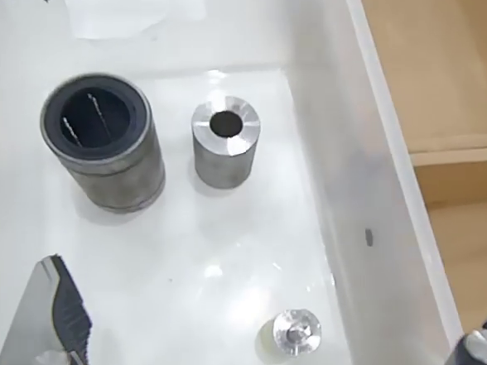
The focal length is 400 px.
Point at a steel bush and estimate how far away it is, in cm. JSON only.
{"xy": [224, 141], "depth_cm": 21.9}
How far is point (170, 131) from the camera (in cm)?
27.1
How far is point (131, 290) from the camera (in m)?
0.238
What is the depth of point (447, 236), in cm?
27.7
